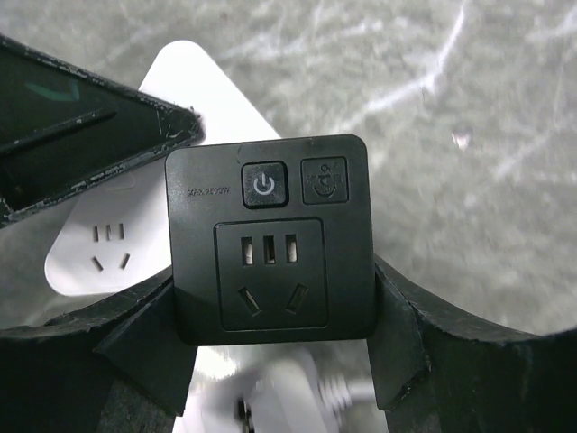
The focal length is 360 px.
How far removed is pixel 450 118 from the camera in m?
0.20

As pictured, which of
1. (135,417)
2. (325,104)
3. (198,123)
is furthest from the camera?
(325,104)

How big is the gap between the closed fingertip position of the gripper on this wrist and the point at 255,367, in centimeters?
6.8

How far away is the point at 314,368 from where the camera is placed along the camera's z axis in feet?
0.58

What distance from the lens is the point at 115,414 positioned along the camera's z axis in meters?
0.08

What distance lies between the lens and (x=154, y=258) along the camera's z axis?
0.546 ft

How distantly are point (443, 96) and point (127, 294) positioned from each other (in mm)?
191

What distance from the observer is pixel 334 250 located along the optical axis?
0.327 feet

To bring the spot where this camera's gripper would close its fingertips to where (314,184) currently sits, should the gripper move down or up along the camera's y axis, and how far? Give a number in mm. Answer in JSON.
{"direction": "up", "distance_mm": 27}

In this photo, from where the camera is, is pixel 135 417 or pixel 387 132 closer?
pixel 135 417

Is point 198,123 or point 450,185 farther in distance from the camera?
point 450,185

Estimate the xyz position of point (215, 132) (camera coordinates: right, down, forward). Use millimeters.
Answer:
(-37, -38, 165)

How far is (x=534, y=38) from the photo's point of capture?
0.667 ft

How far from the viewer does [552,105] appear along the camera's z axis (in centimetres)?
19.2

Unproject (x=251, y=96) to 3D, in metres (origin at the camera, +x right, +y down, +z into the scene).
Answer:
(-0.027, -0.074, 0.223)

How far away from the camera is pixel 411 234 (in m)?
0.19

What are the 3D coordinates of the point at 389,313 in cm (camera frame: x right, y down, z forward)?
(2.6, 2.7, 9.7)

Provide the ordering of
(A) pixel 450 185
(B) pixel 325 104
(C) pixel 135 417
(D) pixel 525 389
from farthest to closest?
(B) pixel 325 104 → (A) pixel 450 185 → (C) pixel 135 417 → (D) pixel 525 389

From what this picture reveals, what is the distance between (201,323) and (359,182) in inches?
2.38

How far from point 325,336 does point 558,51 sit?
0.700 feet

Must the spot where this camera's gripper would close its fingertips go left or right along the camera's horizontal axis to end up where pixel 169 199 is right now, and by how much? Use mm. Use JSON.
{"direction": "left", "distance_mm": 31}

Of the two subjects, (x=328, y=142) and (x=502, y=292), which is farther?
(x=502, y=292)

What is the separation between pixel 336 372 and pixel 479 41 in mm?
204

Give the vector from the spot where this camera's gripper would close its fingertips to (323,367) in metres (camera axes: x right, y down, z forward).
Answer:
(0.019, 0.058, 0.027)

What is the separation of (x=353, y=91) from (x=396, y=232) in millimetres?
89

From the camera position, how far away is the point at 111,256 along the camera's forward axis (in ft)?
0.55

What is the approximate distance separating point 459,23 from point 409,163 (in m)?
0.10
